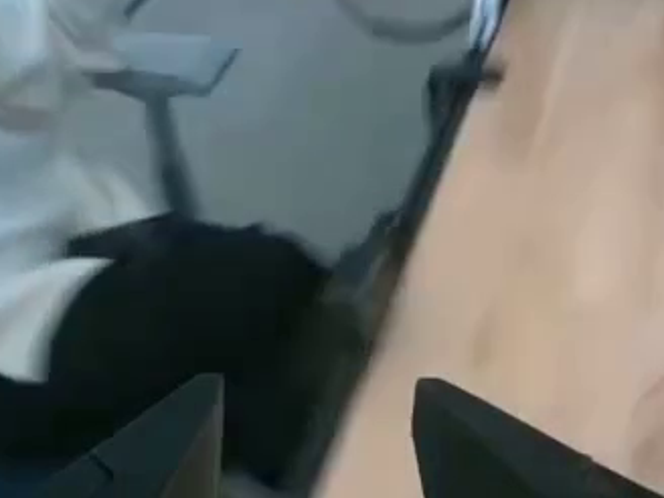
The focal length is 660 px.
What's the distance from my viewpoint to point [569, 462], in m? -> 0.075
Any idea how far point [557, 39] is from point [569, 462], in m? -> 0.567
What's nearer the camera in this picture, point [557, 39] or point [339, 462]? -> point [339, 462]
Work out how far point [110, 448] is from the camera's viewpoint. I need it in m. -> 0.074
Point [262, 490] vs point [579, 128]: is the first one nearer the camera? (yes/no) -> Yes
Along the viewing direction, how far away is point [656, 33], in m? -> 0.557
